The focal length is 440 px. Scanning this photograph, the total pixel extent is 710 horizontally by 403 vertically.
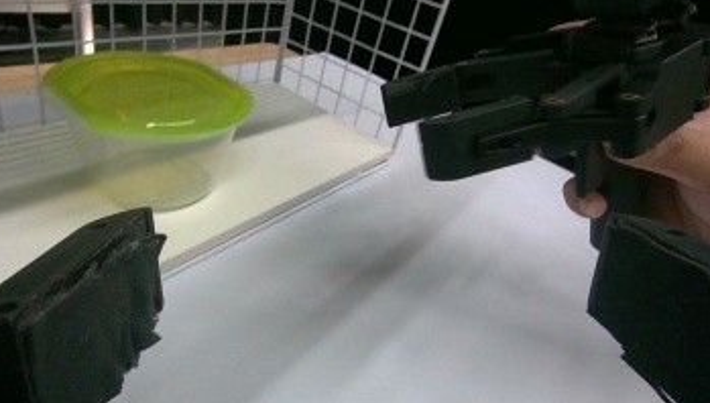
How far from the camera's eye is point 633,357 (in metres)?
0.081

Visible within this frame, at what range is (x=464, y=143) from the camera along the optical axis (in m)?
0.163

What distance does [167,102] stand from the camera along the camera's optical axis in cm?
25.9

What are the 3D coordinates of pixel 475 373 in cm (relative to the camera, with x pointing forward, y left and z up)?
(24.3, -6.6, -9.5)

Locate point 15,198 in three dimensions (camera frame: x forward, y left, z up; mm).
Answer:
(230, 185, 2)

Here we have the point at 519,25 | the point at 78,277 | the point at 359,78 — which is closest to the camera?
the point at 78,277

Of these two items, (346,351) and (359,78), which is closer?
(346,351)

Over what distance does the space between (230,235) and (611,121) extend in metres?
0.204

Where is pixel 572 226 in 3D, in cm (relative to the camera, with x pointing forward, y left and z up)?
(41.7, -20.1, -2.4)

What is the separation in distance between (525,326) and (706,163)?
140 millimetres

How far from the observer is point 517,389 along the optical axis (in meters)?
0.242

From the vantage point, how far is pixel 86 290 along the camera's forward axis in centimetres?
6.2

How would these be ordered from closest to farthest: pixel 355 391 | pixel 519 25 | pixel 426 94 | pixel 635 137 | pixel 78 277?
pixel 78 277
pixel 635 137
pixel 355 391
pixel 426 94
pixel 519 25

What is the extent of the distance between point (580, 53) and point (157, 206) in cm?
23.4

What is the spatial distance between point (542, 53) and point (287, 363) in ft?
0.646

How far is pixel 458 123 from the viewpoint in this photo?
0.527 feet

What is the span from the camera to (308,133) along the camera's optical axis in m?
0.392

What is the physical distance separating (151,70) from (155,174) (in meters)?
0.081

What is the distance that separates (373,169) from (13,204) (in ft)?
0.863

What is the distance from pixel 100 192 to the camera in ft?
0.833

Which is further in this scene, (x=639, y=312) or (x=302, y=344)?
(x=302, y=344)

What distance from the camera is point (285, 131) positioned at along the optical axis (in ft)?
1.261
